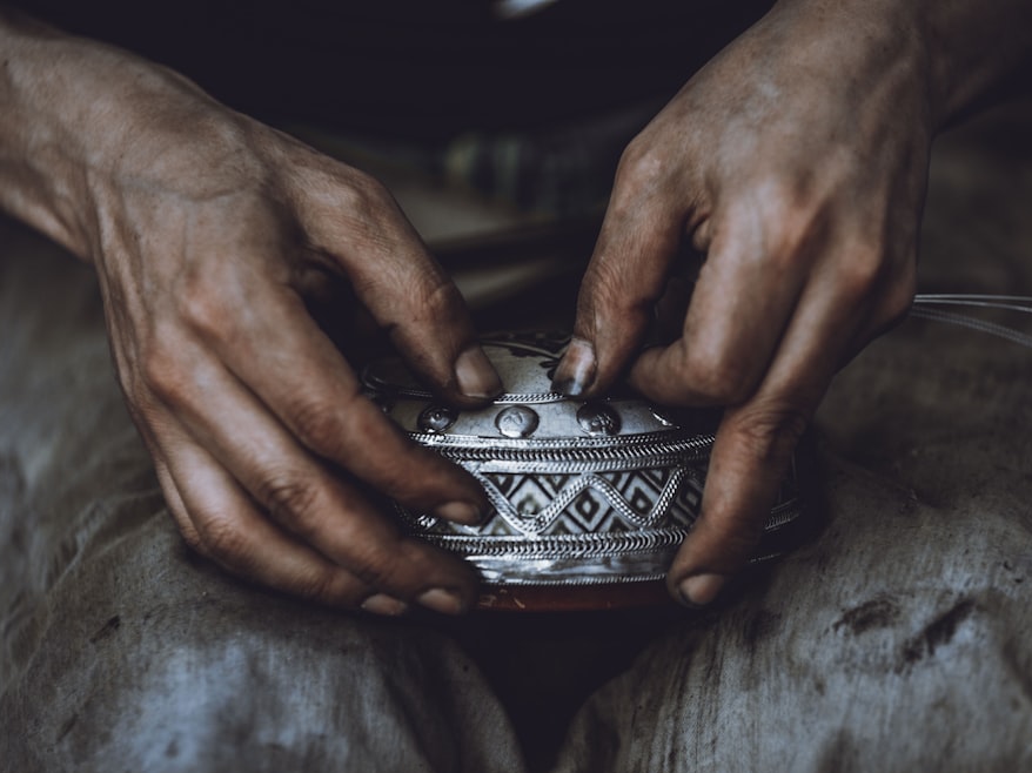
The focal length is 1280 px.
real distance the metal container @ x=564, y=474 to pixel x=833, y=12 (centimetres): 17
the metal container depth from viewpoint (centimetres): 37
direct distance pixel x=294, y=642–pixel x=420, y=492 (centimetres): 6
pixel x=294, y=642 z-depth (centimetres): 37
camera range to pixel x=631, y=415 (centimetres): 38
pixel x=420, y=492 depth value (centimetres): 35
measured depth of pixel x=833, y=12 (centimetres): 39
